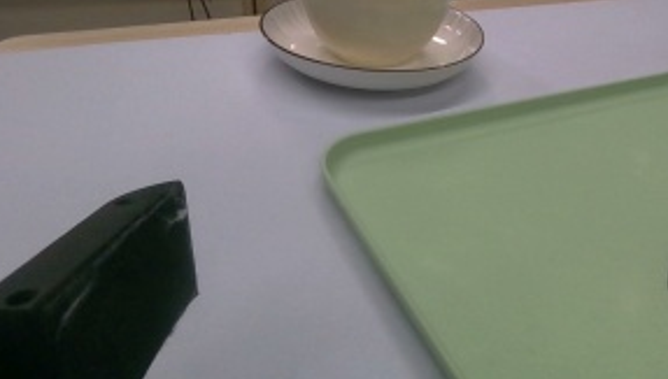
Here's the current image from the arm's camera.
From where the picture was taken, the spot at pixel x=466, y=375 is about 19 cm away.
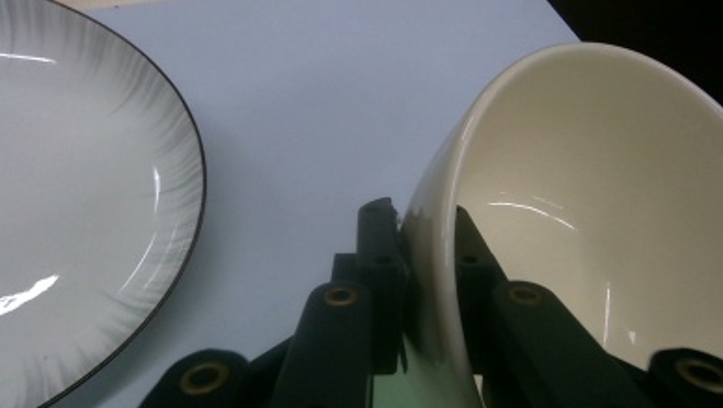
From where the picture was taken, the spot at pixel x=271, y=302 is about 19 cm away.
